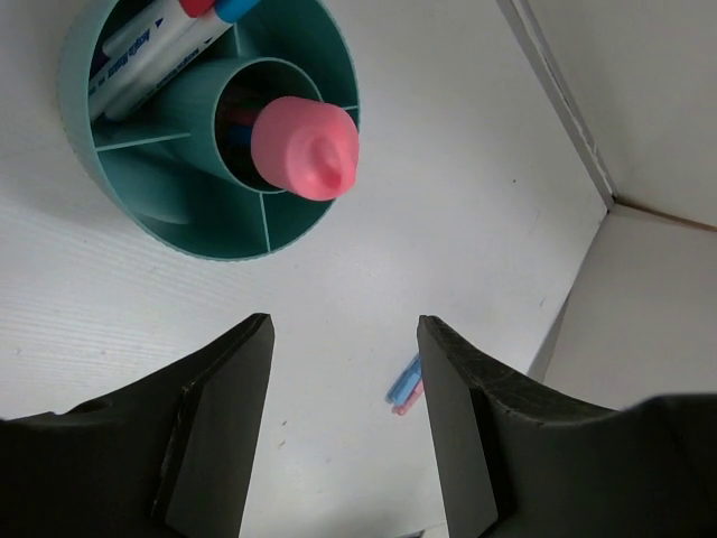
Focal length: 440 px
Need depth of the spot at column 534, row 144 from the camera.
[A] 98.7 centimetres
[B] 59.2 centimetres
B
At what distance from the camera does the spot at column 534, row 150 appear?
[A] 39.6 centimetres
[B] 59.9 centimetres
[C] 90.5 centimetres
B
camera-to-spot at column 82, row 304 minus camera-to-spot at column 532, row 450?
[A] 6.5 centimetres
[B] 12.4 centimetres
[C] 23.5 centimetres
C
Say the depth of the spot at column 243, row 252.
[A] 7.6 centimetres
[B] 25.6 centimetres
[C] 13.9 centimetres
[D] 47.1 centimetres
B
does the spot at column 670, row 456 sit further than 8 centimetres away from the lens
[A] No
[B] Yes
A
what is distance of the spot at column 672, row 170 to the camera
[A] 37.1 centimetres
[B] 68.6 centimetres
B
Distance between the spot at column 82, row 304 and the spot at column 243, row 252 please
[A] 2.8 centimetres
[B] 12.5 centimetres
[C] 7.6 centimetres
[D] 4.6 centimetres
B
